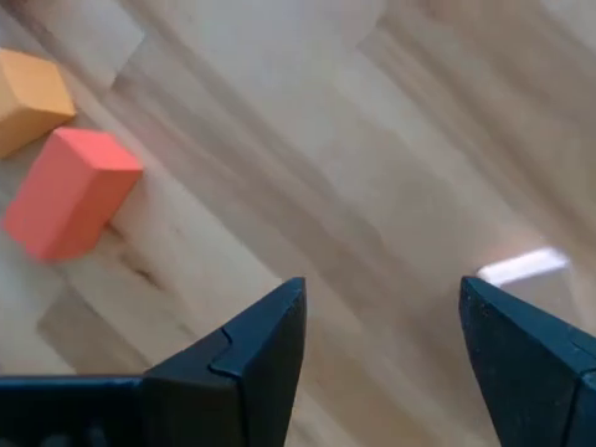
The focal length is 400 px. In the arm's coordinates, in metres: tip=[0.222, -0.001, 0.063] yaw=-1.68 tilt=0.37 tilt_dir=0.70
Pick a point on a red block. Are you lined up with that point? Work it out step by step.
Red block: pixel (67, 193)
Going straight down, the gripper lands at: (417, 248)
Gap right in the picture ≈ -0.154 m
Gap up in the picture ≈ 0.023 m
Picture right, in the arm's axes = (cos(yaw), sin(yaw)) = (cos(-1.68), sin(-1.68)) = (-0.109, -0.994)
Picture up, in the arm's axes = (-sin(yaw), cos(yaw)) = (0.994, -0.109)
Move = gap right · picture right + gap up · picture up = -0.154 · (-0.109, -0.994) + 0.023 · (0.994, -0.109) = (0.040, 0.151) m
Target = tip + move = (0.222, -0.001) + (0.040, 0.151) = (0.262, 0.150) m
Distance to move = √(0.040² + 0.151²) = 0.156 m
Lined up (within 0.02 m)? 0.156 ≥ 0.02, so no
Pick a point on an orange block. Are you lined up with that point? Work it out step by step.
Orange block: pixel (0, 102)
Going straight down, the gripper lands at: (417, 248)
Gap right in the picture ≈ -0.189 m
Gap up in the picture ≈ 0.065 m
Picture right, in the arm's axes = (cos(yaw), sin(yaw)) = (cos(-1.68), sin(-1.68)) = (-0.109, -0.994)
Picture up, in the arm's axes = (-sin(yaw), cos(yaw)) = (0.994, -0.109)
Move = gap right · picture right + gap up · picture up = -0.189 · (-0.109, -0.994) + 0.065 · (0.994, -0.109) = (0.085, 0.181) m
Target = tip + move = (0.222, -0.001) + (0.085, 0.181) = (0.307, 0.180) m
Distance to move = √(0.085² + 0.181²) = 0.200 m
Lined up (within 0.02 m)? 0.200 ≥ 0.02, so no
